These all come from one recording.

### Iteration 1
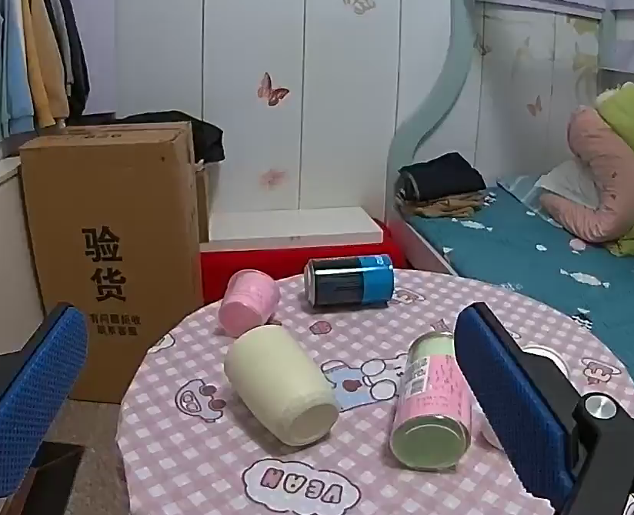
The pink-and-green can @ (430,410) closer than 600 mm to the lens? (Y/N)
Y.

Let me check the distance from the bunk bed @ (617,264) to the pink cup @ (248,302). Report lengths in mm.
Approximately 1349 mm.

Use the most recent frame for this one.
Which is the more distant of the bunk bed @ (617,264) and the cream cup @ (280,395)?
The bunk bed.


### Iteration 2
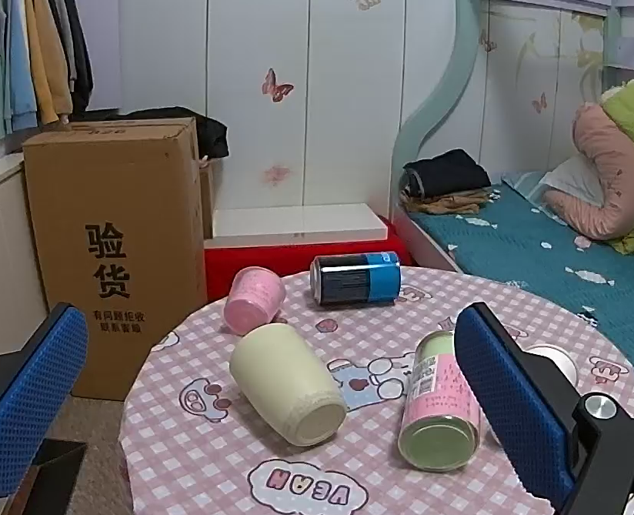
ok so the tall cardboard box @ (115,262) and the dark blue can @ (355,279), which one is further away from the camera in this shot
The tall cardboard box.

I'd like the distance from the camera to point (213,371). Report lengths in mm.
Approximately 495 mm.

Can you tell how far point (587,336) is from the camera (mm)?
Approximately 534 mm.

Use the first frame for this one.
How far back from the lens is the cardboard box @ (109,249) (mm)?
Approximately 1152 mm.

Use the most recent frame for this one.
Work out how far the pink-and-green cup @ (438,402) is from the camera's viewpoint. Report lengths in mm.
Approximately 362 mm.

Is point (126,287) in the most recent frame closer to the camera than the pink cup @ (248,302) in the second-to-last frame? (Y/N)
N.

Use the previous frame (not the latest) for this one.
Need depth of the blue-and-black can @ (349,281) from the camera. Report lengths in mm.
Approximately 607 mm.

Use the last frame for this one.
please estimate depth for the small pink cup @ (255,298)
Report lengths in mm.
Approximately 544 mm.

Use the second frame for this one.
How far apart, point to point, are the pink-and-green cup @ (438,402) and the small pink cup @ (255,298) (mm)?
Approximately 258 mm.

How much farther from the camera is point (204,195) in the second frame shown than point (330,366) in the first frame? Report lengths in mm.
987 mm.

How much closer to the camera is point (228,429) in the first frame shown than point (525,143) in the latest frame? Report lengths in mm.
1585 mm.

